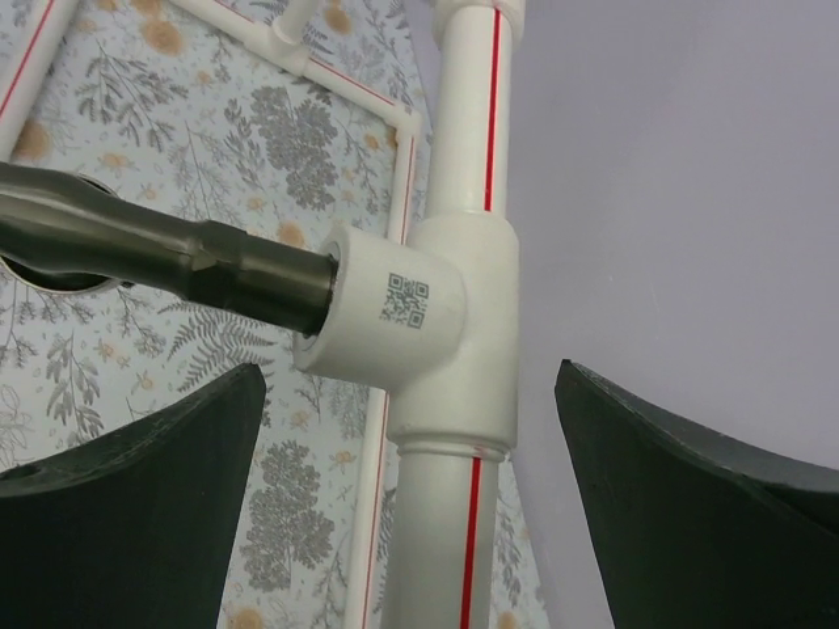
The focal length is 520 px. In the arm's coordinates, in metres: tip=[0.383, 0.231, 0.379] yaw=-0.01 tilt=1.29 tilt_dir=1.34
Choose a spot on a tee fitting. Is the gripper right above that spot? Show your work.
Tee fitting: pixel (420, 308)
Going straight down, the gripper lands at: (410, 376)
Offset right in the picture: about -0.018 m
Offset up in the picture: about 0.010 m
Picture right, in the arm's axes = (cos(yaw), sin(yaw)) = (cos(-0.01), sin(-0.01)) = (1.000, -0.010)
Picture up, in the arm's axes = (-sin(yaw), cos(yaw)) = (0.010, 1.000)
Move = offset right * picture right + offset up * picture up = -0.018 * (1.000, -0.010) + 0.010 * (0.010, 1.000) = (-0.018, 0.010) m
Target = tip + move = (0.383, 0.231) + (-0.018, 0.010) = (0.365, 0.241) m
Length of the move = sqrt((-0.018)^2 + 0.010^2) = 0.021 m
Lined up (within 0.02 m)? 0.021 >= 0.02, so no
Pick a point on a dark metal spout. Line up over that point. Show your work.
Dark metal spout: pixel (159, 250)
Going straight down, the gripper lands at: (410, 376)
Offset right in the picture: about -0.071 m
Offset up in the picture: about 0.016 m
Picture right, in the arm's axes = (cos(yaw), sin(yaw)) = (cos(-0.01), sin(-0.01)) = (1.000, -0.010)
Picture up, in the arm's axes = (-sin(yaw), cos(yaw)) = (0.010, 1.000)
Move = offset right * picture right + offset up * picture up = -0.071 * (1.000, -0.010) + 0.016 * (0.010, 1.000) = (-0.071, 0.017) m
Target = tip + move = (0.383, 0.231) + (-0.071, 0.017) = (0.312, 0.248) m
Length of the move = sqrt((-0.071)^2 + 0.017^2) = 0.073 m
Lined up before the move (within 0.02 m)? 0.073 >= 0.02, so no
